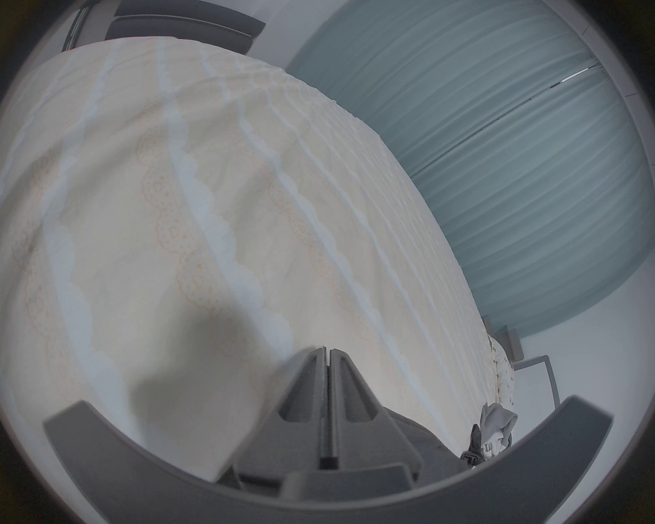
Input: Looking at this photo, what's the depth of pixel (397, 361), in millimetres?
Output: 150 millimeters
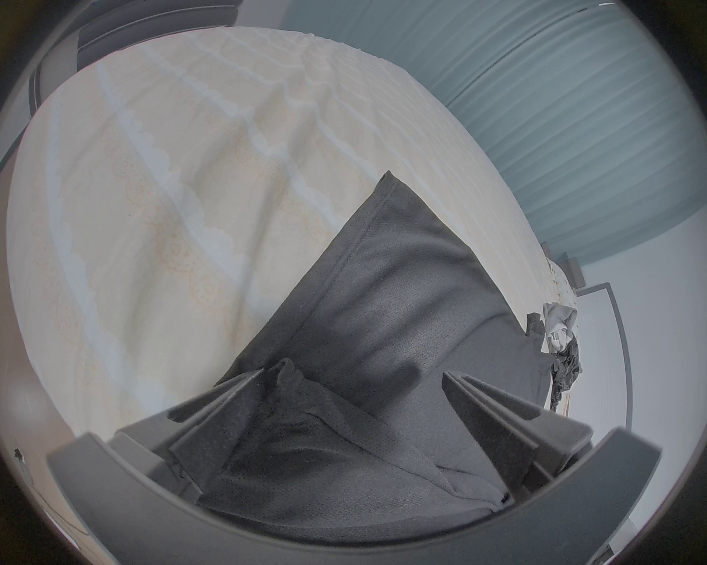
Input: Looking at this photo, what's the depth of pixel (452, 444), in millimetres?
Output: 128 millimeters
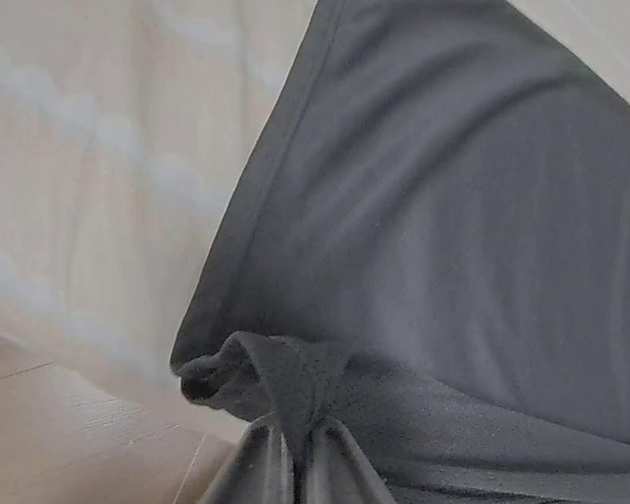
Input: Looking at this photo, what's the depth of pixel (318, 53), in millimetres?
Output: 211 millimeters
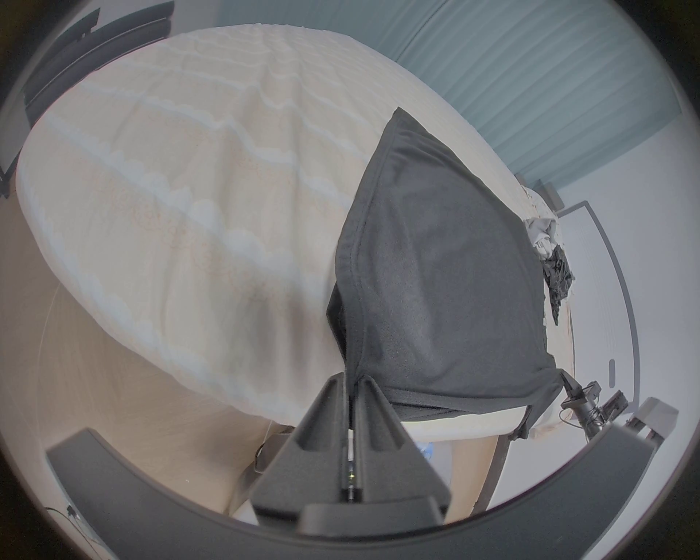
Input: Looking at this photo, what's the depth of pixel (249, 249), in millimetres?
Output: 105 millimeters
